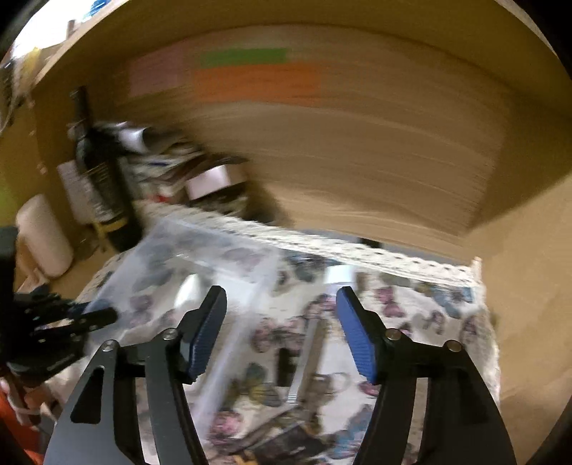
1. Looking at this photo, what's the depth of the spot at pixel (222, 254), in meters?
0.317 meters
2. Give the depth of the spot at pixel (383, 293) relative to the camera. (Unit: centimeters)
27.9 centimeters
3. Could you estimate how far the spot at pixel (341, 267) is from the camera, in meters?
0.275 meters
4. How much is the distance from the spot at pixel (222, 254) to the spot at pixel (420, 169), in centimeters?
33.3 centimeters
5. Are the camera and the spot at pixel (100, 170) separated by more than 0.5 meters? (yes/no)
no
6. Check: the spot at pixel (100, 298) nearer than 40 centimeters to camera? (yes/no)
yes
